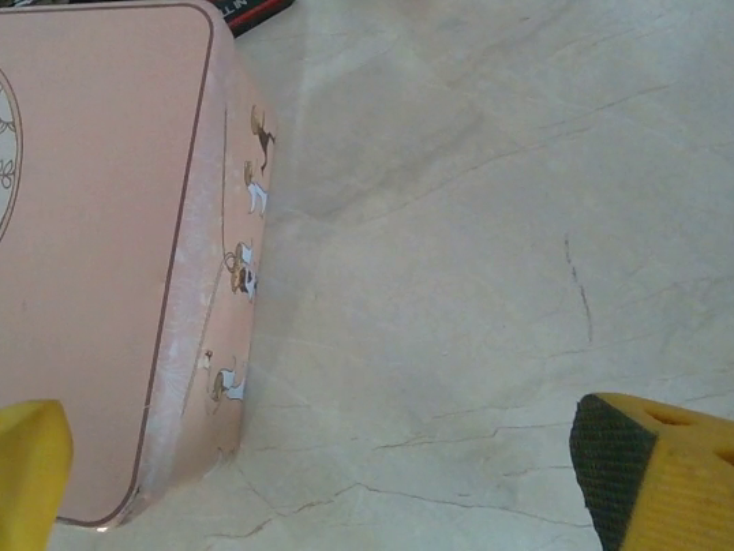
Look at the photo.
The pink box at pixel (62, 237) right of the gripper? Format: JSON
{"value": false}
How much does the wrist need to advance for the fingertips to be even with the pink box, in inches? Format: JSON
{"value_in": 3.6}
